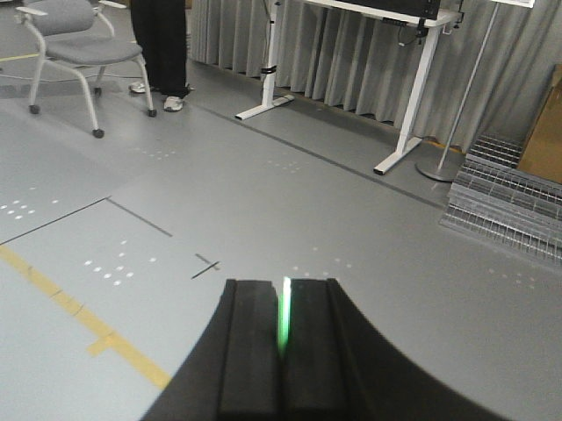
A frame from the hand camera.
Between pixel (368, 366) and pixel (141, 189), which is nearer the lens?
pixel (368, 366)
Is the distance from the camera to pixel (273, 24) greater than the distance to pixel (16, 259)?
yep
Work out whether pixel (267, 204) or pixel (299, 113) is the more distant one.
pixel (299, 113)
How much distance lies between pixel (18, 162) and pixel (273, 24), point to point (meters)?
1.71 meters
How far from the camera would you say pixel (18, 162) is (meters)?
2.14 meters
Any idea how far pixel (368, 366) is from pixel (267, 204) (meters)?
2.00 meters
